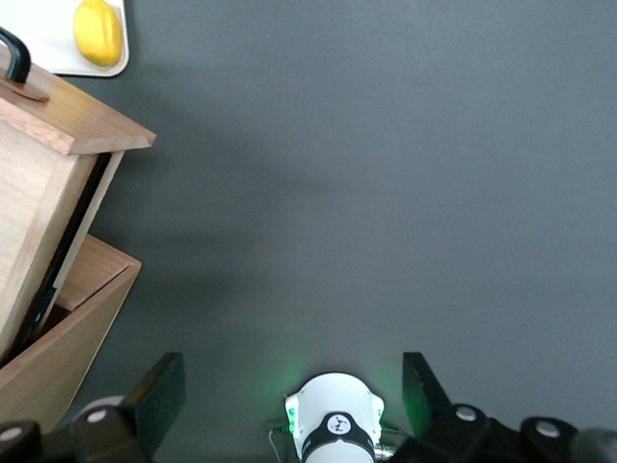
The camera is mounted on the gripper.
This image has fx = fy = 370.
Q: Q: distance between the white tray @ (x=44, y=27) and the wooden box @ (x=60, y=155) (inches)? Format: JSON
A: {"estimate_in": 14.4}
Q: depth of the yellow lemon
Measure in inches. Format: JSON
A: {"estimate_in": 19.0}
